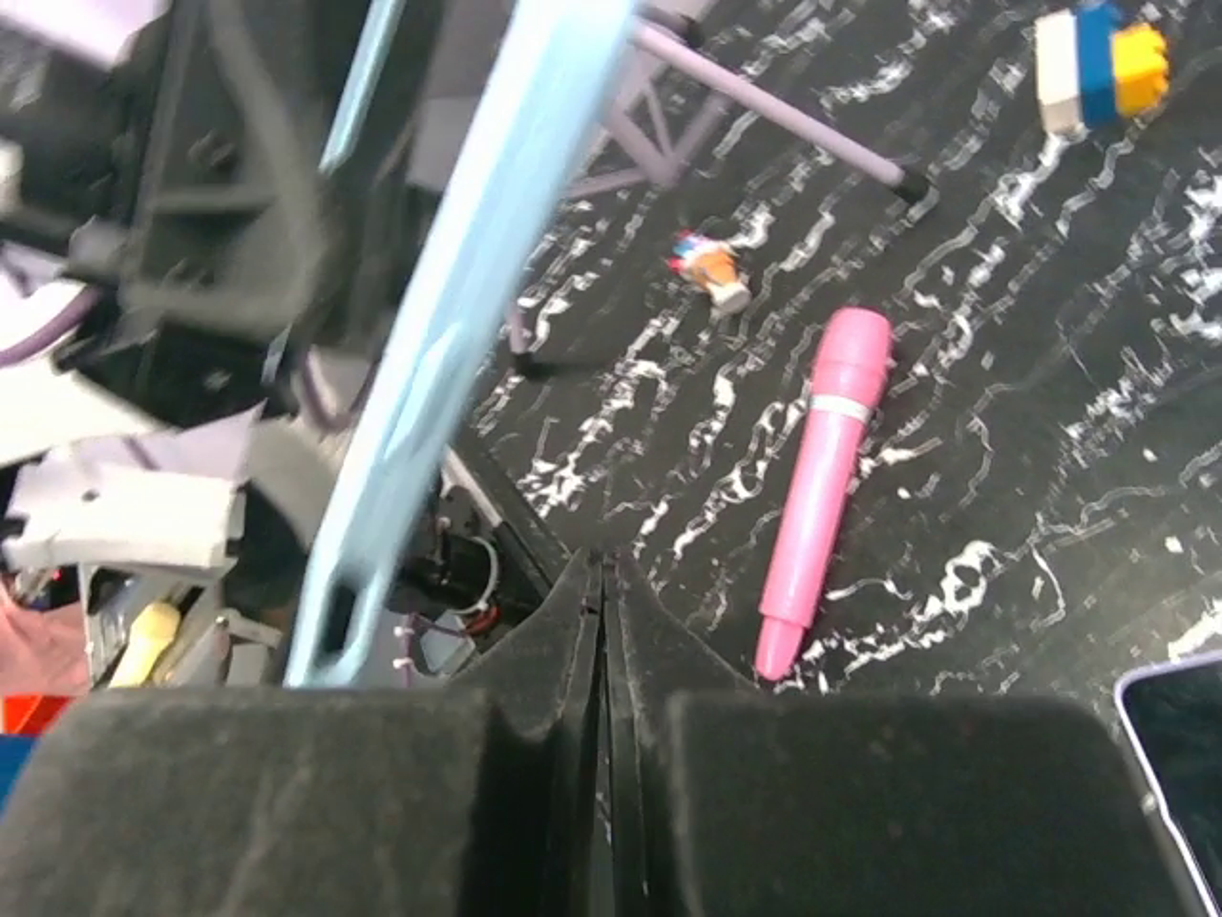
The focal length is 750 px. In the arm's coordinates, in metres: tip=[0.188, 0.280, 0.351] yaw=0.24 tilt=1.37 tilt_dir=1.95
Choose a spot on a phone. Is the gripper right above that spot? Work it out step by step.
Phone: at (1169, 702)
Spot straight below the gripper: (973, 732)
Offset right in the image ≈ 0.089 m
Offset up in the image ≈ 0.006 m
Image right, in the arm's axes = (cos(yaw), sin(yaw)) = (cos(0.24), sin(0.24)) = (0.971, 0.238)
Image up, in the arm's axes = (-sin(yaw), cos(yaw)) = (-0.238, 0.971)
Move = offset right · image right + offset up · image up = 0.089 · (0.971, 0.238) + 0.006 · (-0.238, 0.971) = (0.085, 0.027) m
Target = tip + move = (0.188, 0.280) + (0.085, 0.027) = (0.273, 0.307) m
Length of the move = √(0.085² + 0.027²) = 0.089 m
Lined up (within 0.02 m)? 0.089 ≥ 0.02, so no
